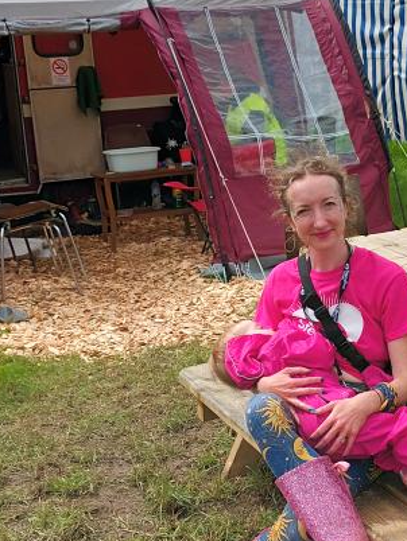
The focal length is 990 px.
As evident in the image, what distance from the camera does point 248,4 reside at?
7333 mm

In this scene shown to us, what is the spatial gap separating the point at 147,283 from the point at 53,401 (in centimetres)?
249

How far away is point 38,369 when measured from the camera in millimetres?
5443

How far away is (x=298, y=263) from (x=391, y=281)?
11.9 inches

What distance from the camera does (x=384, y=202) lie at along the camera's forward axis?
24.7 feet

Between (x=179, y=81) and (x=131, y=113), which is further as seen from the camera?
(x=131, y=113)

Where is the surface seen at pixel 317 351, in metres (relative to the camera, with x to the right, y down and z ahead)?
(0.33, 0.23, 2.82)

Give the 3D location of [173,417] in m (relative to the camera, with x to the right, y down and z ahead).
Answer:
(-0.13, 0.67, 4.56)

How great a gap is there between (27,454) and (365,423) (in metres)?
2.03

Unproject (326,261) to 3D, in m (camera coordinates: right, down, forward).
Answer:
(0.36, -0.03, 2.89)

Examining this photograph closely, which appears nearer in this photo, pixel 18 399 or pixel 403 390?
pixel 403 390

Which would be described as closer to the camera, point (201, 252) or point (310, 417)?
point (310, 417)

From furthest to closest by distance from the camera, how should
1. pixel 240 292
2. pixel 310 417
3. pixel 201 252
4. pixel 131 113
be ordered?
pixel 131 113
pixel 201 252
pixel 240 292
pixel 310 417

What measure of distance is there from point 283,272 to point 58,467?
5.45 feet

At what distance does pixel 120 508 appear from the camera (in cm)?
378

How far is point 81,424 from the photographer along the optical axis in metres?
4.60

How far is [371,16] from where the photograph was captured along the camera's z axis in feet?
41.7

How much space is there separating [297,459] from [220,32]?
510 cm

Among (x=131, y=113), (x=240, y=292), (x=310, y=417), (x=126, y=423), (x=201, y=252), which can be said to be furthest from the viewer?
(x=131, y=113)

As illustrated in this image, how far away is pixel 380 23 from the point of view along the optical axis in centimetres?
1246

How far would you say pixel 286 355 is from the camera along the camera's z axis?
2.87 metres

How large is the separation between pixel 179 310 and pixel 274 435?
3786 mm

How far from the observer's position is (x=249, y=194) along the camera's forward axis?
717cm
